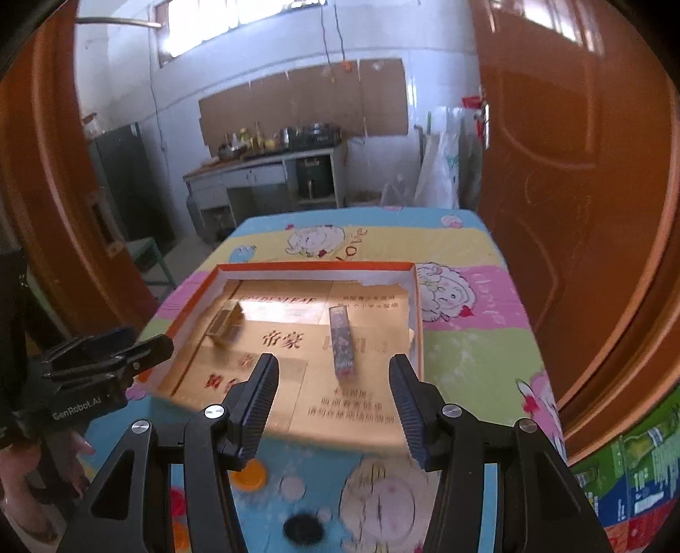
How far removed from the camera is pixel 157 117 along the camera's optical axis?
1.866 m

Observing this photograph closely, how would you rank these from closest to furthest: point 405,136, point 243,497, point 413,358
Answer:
point 243,497
point 413,358
point 405,136

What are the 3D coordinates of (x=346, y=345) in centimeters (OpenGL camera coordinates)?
(0.7, -6.6, -25.0)

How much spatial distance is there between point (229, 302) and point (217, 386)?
0.471ft

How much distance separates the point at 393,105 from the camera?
1.702 metres

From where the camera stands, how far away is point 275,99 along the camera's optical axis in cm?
177.5

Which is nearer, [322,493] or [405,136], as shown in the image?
[322,493]

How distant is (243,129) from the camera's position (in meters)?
1.937

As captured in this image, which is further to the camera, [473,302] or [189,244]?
[189,244]

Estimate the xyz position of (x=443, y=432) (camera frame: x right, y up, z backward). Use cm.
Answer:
(3.3, -4.8, -6.8)

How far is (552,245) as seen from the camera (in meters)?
0.491

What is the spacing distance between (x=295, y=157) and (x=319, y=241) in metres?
1.333

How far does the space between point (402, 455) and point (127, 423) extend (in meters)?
0.304

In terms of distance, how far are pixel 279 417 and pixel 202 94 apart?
2.638m

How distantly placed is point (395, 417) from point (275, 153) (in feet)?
5.821

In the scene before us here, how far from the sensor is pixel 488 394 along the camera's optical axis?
0.675 ft

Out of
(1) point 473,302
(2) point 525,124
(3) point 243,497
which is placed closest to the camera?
(3) point 243,497

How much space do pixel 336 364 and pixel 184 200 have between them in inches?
113.06

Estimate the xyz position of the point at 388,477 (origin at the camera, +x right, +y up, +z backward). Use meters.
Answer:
(0.039, -0.157, -0.162)

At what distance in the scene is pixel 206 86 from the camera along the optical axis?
5.574 ft

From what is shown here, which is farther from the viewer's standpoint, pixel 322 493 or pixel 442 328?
pixel 442 328

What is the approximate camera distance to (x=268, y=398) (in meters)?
0.094

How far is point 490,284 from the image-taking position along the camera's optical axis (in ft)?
1.079
